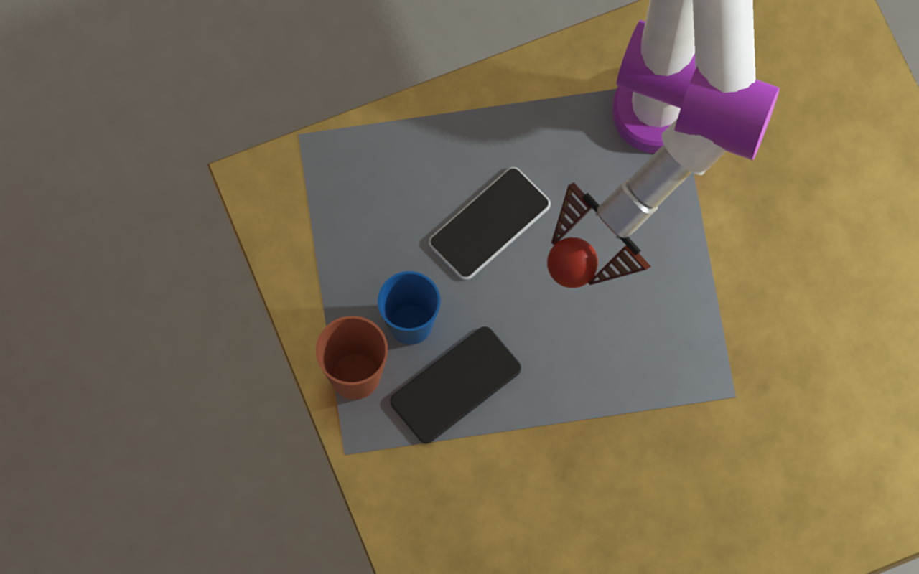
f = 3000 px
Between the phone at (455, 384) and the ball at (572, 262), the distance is 1 ft.
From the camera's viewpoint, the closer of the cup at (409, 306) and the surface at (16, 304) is the cup at (409, 306).
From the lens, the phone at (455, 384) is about 12 ft away.
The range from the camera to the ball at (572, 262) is 11 ft.
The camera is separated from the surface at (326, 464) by 14 ft.
